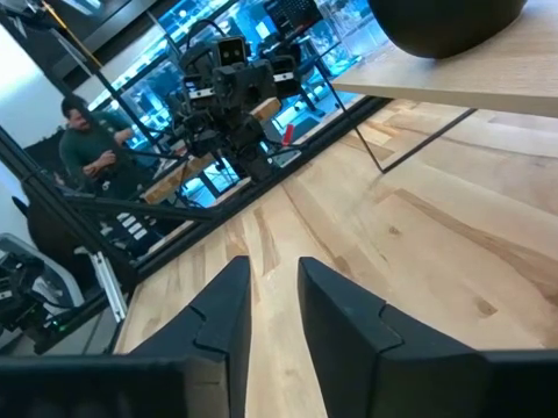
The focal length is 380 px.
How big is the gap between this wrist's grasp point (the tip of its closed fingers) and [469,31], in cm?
24.1

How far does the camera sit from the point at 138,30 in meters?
4.304

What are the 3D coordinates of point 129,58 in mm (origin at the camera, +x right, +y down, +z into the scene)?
(-1778, -1789, 4354)

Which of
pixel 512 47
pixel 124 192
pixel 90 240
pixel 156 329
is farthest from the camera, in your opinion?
pixel 124 192

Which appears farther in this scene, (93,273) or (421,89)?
(93,273)

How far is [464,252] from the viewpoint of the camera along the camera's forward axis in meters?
0.343

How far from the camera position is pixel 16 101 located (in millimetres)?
3678

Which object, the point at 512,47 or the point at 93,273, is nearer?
the point at 512,47

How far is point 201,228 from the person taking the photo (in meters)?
0.783

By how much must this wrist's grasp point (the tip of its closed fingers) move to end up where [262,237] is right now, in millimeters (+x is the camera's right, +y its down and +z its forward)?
(-30, 27, 503)

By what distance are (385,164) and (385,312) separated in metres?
0.513

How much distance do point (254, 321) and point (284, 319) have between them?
0.048 metres

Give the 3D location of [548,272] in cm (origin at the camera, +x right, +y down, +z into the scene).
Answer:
(19.0, 4.5, 28.3)

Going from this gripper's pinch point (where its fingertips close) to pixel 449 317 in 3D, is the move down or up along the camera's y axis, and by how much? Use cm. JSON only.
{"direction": "down", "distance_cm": 6.4}

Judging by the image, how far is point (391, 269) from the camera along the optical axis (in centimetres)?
37.9

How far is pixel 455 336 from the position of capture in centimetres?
28.3

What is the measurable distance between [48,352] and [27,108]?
3856 mm

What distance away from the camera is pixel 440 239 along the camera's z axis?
37.2 centimetres

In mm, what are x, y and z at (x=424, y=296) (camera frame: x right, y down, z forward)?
(122, 74, 328)

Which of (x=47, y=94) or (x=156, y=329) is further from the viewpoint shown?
(x=47, y=94)

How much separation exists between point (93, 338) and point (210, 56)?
22.27 inches

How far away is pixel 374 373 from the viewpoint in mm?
65

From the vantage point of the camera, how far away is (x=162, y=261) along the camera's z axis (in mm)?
789

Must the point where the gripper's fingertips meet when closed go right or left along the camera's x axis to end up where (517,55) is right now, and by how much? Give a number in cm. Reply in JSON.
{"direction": "right", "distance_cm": 13.6}

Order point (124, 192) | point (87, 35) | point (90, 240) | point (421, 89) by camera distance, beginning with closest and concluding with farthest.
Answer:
point (421, 89) → point (90, 240) → point (124, 192) → point (87, 35)

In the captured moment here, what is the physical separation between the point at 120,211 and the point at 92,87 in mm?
4138

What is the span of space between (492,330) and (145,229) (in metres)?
0.761
